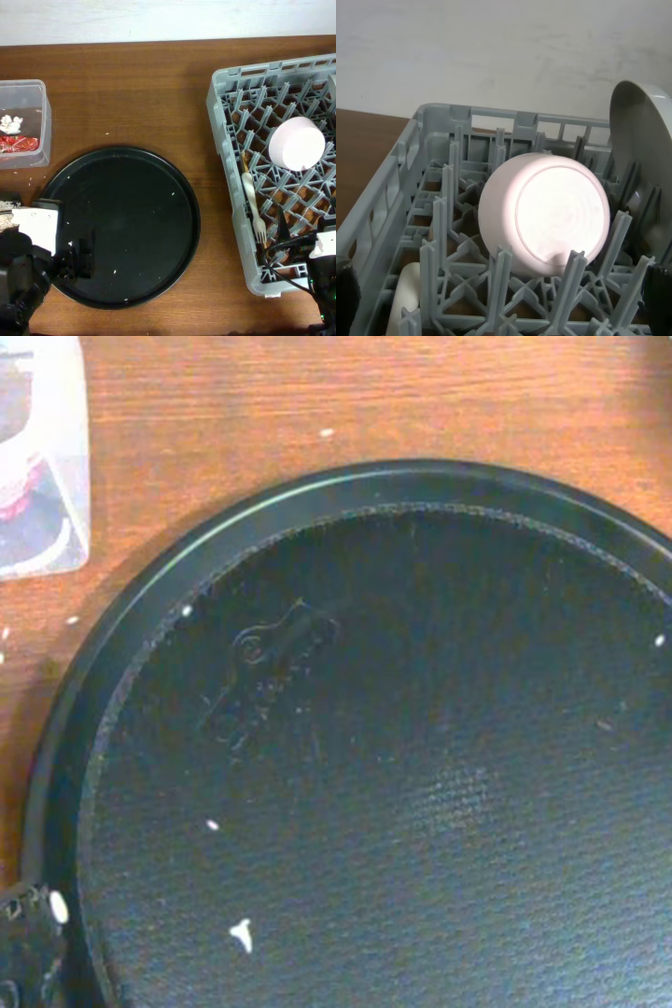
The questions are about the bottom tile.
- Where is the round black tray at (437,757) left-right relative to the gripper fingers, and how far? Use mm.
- right 20 mm
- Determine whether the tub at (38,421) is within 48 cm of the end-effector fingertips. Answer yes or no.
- yes
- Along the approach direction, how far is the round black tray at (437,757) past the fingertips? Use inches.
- around 7.9 in
